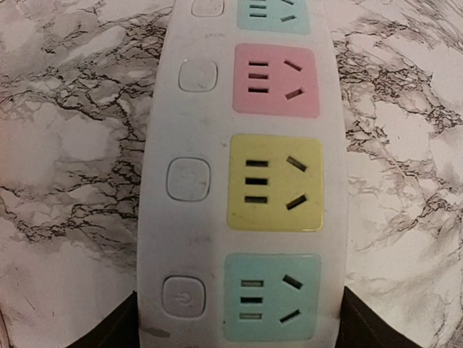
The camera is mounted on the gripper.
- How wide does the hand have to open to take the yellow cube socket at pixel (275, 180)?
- 3.3 cm.
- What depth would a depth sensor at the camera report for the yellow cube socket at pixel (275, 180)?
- 8.2 cm.
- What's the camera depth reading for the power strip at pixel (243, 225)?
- 8.0 cm.
